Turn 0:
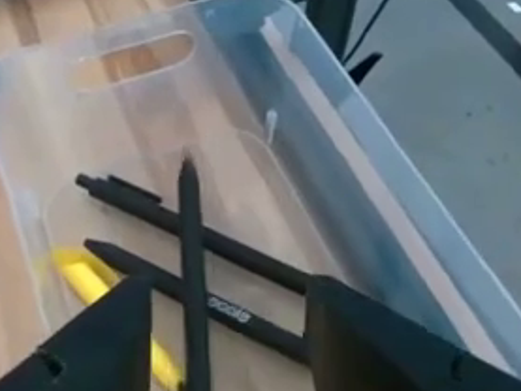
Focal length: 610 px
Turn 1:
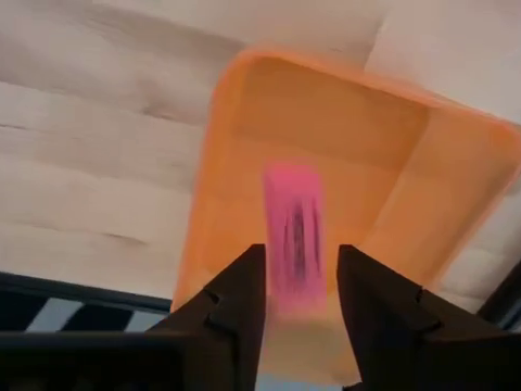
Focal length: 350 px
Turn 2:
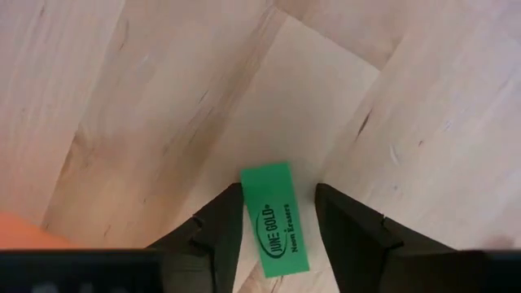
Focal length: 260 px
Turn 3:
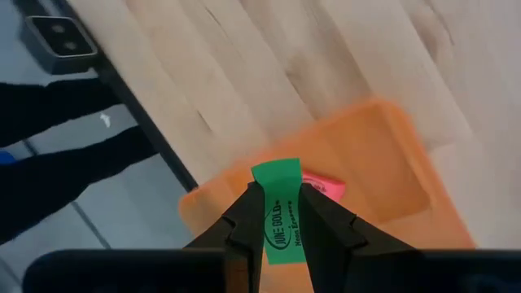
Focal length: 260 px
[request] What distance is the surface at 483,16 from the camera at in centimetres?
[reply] About 16 cm.
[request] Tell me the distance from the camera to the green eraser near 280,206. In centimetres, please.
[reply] About 10 cm.
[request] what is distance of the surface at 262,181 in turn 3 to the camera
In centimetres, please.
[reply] About 10 cm.
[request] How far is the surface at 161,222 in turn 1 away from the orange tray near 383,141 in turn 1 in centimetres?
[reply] About 14 cm.
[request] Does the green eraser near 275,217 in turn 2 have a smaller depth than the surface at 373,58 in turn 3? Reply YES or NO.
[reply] YES.
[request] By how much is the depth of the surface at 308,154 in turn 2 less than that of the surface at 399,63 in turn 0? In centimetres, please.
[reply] 146 cm.
